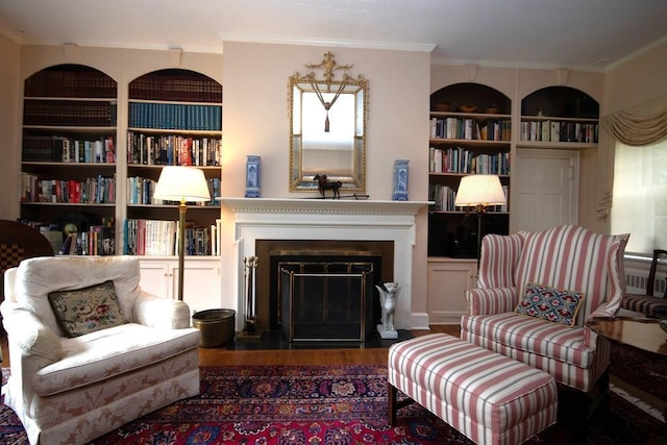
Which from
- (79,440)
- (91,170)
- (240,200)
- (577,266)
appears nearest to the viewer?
(79,440)

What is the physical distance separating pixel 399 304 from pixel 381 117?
179cm

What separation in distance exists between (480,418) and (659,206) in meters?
3.20

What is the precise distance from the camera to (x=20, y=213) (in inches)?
125

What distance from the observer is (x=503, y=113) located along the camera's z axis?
11.8ft

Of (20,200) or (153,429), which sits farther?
(20,200)

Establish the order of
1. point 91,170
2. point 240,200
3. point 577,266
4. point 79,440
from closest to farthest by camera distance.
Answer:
point 79,440
point 577,266
point 240,200
point 91,170

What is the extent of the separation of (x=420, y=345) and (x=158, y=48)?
140 inches

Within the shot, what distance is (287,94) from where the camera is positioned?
119 inches

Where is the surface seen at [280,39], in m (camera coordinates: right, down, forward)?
(-0.48, -1.69, 2.99)

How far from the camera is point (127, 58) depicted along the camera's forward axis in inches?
126

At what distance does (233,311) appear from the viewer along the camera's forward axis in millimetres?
2883

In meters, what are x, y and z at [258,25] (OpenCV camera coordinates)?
(-0.65, -1.71, 2.82)

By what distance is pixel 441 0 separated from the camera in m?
2.45

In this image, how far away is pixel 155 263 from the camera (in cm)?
315

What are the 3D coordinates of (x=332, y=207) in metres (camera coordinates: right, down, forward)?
(0.00, -0.13, 2.97)

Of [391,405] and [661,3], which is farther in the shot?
[661,3]

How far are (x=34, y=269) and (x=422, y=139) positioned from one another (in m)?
3.05

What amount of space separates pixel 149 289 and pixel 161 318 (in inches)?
54.0

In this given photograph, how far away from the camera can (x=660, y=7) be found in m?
2.52

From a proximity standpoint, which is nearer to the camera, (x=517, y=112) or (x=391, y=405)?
(x=391, y=405)

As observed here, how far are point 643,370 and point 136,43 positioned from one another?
5.05m

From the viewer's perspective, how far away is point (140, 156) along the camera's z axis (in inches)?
127
